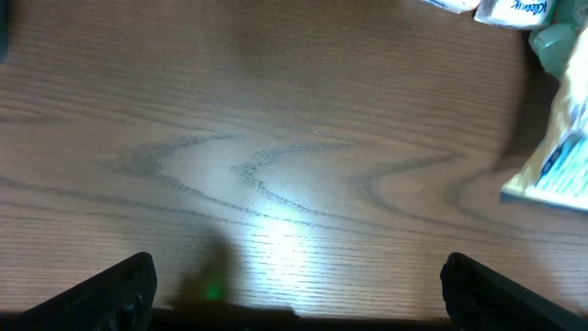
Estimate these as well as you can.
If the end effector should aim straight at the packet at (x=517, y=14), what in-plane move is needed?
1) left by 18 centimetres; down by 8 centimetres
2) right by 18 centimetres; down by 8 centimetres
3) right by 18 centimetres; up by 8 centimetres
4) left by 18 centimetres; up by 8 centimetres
3
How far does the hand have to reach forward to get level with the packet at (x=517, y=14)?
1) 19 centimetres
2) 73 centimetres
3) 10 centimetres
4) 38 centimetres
1
